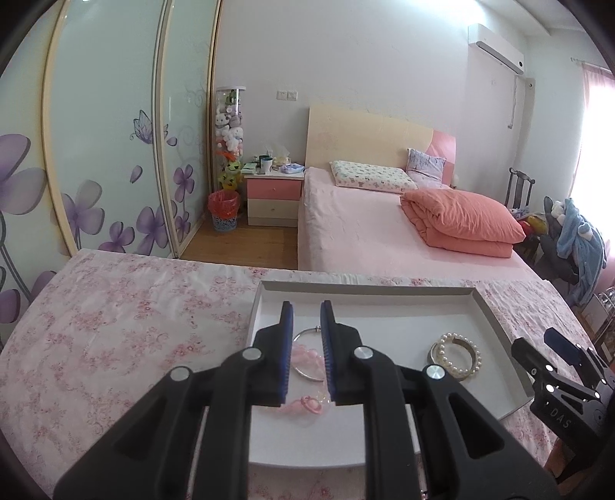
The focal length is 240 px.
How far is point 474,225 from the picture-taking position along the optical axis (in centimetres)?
96.5

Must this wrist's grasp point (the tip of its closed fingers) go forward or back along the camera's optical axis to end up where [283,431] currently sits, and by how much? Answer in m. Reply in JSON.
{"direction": "forward", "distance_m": 0.030}

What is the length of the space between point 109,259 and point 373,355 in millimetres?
464

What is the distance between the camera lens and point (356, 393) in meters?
0.06

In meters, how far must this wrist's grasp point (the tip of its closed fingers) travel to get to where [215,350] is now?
0.16

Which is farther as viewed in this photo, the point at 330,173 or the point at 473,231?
the point at 330,173

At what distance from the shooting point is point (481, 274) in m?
0.91

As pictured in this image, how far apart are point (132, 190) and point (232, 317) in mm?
1122

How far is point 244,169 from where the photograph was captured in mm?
1733

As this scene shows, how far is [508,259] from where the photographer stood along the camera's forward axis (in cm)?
103.1

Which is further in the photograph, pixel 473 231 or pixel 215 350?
pixel 473 231

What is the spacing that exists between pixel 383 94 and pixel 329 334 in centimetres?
224.9

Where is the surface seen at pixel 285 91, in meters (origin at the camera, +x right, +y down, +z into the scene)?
(-0.184, -1.360, 1.680)

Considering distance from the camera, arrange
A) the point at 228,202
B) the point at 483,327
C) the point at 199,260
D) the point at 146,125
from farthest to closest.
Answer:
1. the point at 228,202
2. the point at 199,260
3. the point at 146,125
4. the point at 483,327

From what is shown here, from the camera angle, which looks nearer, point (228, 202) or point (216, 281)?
point (216, 281)

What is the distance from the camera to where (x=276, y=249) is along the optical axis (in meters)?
1.71

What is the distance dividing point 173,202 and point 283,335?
1.62 m

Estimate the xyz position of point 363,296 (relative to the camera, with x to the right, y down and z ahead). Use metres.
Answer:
(0.074, 0.059, 0.295)

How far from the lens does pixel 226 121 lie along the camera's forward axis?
5.293 ft

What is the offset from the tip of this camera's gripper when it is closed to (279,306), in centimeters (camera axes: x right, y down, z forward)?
(-3.3, 3.4, 15.4)

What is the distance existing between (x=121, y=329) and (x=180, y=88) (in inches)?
64.15

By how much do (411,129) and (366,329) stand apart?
2.15m

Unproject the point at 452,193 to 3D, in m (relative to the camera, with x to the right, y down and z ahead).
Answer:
(0.842, -0.332, 1.147)

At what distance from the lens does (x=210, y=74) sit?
148.3 cm

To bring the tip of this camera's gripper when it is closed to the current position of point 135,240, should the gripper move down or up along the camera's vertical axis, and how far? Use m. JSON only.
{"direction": "up", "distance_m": 0.091}

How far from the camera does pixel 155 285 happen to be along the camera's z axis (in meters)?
0.29

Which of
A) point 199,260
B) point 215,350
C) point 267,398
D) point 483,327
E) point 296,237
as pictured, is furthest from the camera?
point 296,237
